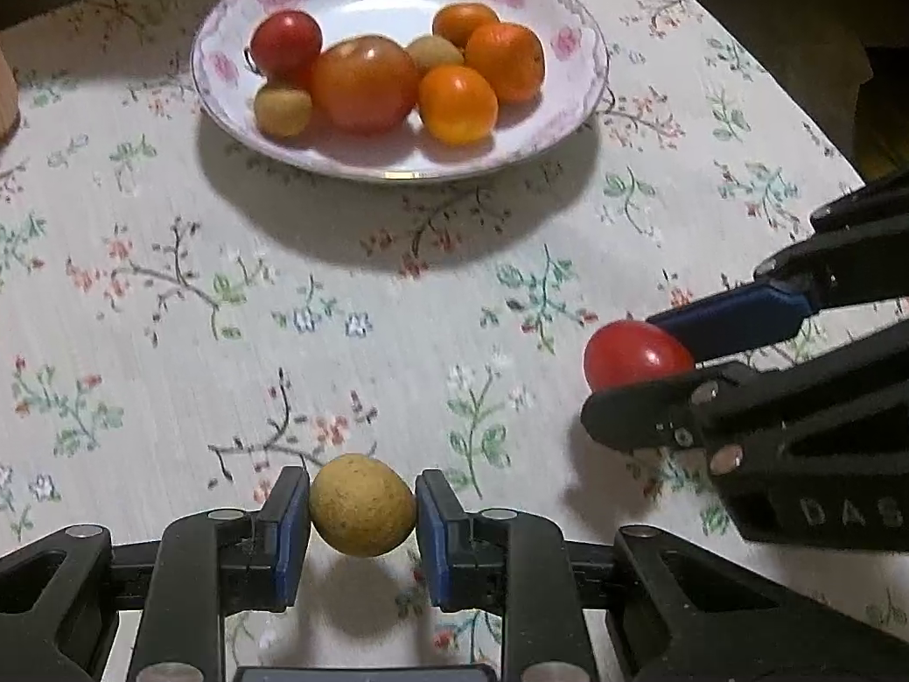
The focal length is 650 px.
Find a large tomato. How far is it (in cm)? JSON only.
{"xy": [366, 85], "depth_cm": 23.5}
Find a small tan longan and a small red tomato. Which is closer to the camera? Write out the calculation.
Small tan longan: at (362, 505), depth ≈ 14.2 cm
Small red tomato: at (286, 40), depth ≈ 23.6 cm
Depths: 14.2 < 23.6
Answer: small tan longan
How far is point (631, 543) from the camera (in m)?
0.10
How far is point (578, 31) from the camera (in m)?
0.27
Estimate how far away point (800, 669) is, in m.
0.05
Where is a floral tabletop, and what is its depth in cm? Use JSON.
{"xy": [89, 305], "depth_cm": 23.5}
